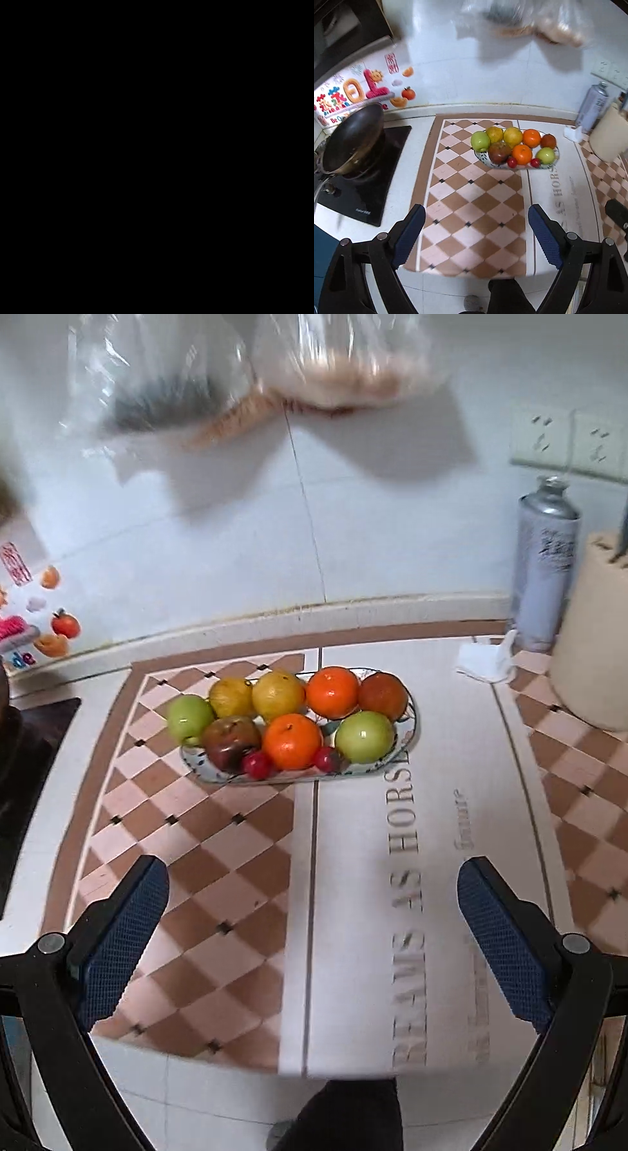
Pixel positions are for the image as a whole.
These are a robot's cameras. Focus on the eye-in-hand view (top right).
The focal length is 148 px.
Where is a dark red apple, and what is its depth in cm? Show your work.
Position in the image: (499, 152)
Edge pixels: (492, 162), (505, 143)
Size in the image = √((505 − 492)² + (162 − 143)²) = 23 px
Actual size ≈ 6.3 cm
Distance = focal length × actual size ÷ size in the image = 148 × 6.3 ÷ 23 = 40.5 cm
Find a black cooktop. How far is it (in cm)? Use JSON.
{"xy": [361, 193], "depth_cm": 38.1}
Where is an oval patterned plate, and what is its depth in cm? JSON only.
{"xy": [556, 158], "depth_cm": 41.2}
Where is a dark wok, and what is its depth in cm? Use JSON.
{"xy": [353, 140], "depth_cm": 42.4}
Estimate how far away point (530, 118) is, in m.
0.549
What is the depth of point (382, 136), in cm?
41.5
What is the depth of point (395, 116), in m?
0.566
